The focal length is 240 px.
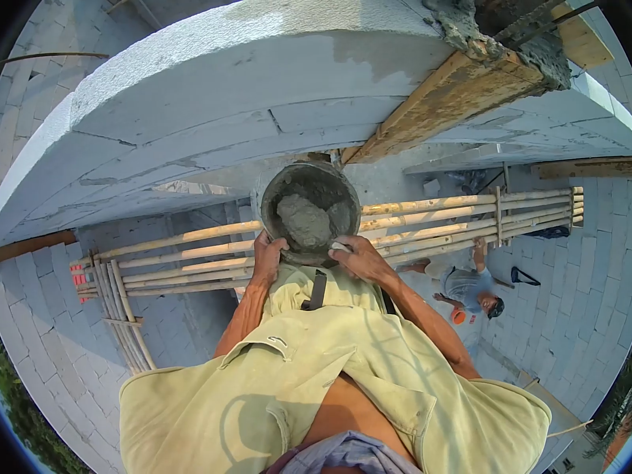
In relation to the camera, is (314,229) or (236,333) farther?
(314,229)

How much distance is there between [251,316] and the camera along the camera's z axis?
0.471 metres

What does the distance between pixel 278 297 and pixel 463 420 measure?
1.323 feet

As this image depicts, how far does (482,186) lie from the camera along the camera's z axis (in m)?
2.760

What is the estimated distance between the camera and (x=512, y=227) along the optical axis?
1442mm

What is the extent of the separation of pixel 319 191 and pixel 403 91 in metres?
0.380

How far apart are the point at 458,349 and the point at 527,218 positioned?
6.054 ft

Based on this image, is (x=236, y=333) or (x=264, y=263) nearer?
(x=236, y=333)

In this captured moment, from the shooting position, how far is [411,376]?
0.223m

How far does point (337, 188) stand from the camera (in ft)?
2.076

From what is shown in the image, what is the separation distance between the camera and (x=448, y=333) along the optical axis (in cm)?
38.8

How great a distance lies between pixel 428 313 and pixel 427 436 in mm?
298

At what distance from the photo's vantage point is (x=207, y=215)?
131.27 inches

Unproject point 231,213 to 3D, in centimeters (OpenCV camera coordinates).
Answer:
(-124.1, -34.8, 343.8)

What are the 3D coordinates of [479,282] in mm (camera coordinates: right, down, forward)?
(1380, 391, 1701)

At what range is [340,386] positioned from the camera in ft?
0.734

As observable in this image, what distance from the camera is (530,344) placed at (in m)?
2.007

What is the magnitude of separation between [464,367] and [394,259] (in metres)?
1.173

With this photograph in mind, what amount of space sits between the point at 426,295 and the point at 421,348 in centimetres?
275.4

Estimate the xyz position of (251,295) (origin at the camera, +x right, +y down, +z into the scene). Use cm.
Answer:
(-13.7, 12.2, 49.3)
